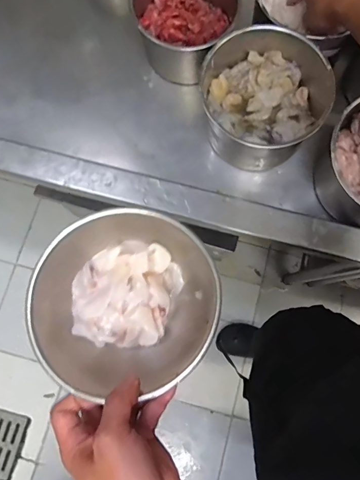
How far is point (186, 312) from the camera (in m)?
0.329
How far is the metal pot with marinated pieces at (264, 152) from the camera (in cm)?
53.5
